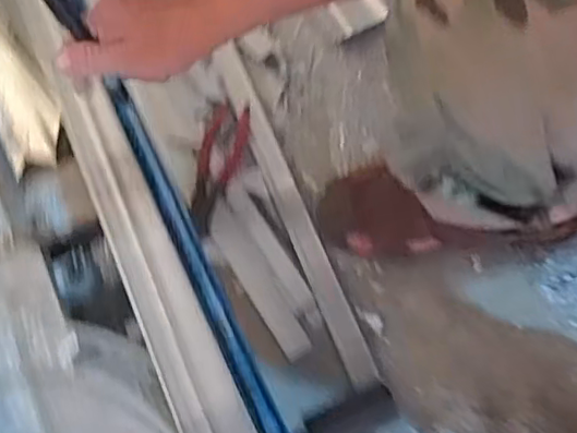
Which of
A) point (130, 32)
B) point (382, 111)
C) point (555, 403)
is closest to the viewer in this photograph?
point (130, 32)

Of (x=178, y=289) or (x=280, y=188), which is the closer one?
(x=178, y=289)

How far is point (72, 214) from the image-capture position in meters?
0.614

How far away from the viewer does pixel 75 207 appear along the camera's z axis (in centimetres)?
61.8

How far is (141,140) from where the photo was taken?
55.4 centimetres

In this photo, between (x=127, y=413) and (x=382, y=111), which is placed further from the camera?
(x=382, y=111)

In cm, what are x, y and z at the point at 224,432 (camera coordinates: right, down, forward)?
(-5.2, 17.0, 53.7)

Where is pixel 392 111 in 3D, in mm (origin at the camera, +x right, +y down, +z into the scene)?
(121, -124, 791)

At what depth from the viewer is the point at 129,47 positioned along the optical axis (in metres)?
0.463

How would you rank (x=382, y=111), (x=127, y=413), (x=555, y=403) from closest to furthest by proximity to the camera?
(x=127, y=413), (x=555, y=403), (x=382, y=111)

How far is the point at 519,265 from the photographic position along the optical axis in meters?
0.724

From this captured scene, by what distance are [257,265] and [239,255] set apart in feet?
0.072

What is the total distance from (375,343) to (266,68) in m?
0.339

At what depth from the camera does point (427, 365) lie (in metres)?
0.689

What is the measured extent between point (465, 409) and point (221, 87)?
0.416 m

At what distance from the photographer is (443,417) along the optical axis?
678 millimetres

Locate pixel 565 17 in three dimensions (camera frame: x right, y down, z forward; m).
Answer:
(0.103, -0.074, 0.254)

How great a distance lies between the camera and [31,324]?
0.538 m

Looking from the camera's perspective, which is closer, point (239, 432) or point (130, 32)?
point (130, 32)

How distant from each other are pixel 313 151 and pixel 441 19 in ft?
1.584

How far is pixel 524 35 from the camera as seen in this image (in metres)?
0.262

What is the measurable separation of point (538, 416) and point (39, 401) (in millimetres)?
467

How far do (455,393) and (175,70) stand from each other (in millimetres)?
420
